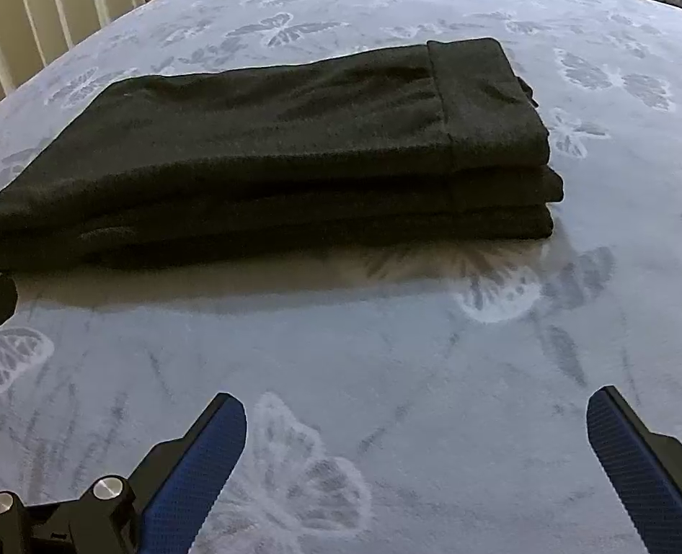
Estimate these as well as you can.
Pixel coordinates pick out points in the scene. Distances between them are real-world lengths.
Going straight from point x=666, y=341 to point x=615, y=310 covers 2.8 centimetres.
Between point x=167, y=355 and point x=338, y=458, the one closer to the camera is point x=338, y=458.
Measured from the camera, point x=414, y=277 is 19.3 centimetres away.
